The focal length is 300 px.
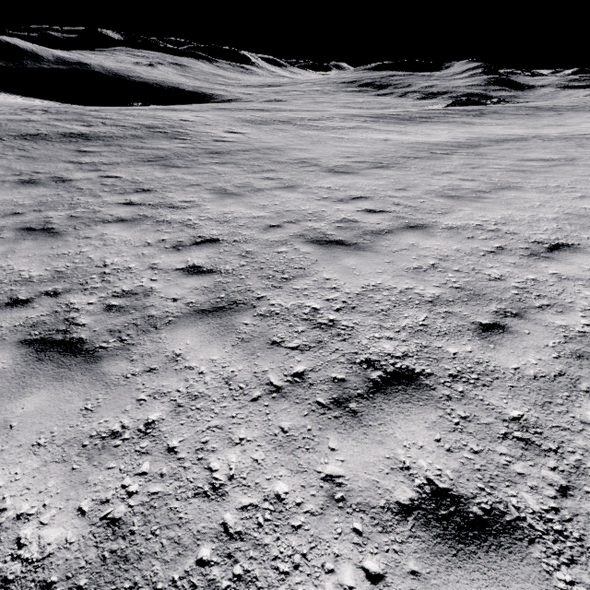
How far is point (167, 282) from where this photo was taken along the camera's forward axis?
4312 millimetres

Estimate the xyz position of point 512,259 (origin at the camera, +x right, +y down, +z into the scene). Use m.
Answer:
(3.25, -0.53, 4.41)

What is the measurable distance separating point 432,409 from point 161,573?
210cm

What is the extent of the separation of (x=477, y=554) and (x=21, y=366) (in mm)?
4138

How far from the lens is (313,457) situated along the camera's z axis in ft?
7.02

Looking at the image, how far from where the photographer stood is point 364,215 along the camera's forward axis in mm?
6395

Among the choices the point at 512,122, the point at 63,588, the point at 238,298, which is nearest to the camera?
the point at 63,588

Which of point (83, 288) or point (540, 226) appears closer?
point (83, 288)

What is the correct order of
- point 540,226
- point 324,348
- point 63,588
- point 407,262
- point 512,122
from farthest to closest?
point 512,122, point 540,226, point 407,262, point 324,348, point 63,588

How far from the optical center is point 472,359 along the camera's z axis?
2.81 meters

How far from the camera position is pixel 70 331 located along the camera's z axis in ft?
11.3

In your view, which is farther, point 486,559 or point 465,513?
point 465,513

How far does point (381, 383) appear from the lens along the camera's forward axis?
2.65 m

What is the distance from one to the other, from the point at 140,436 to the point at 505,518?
2.57 metres

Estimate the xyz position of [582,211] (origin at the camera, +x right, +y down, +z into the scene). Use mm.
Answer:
(5734, -1666, 5891)

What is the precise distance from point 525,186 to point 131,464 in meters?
10.0

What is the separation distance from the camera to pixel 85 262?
4.84 metres

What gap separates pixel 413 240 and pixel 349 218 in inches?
59.2

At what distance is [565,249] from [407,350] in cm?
370

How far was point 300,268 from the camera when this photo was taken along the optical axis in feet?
14.9

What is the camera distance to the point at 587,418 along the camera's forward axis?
2250mm

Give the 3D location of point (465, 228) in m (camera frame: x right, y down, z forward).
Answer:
(3.20, -1.26, 5.54)

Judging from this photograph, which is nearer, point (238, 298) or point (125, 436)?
point (125, 436)
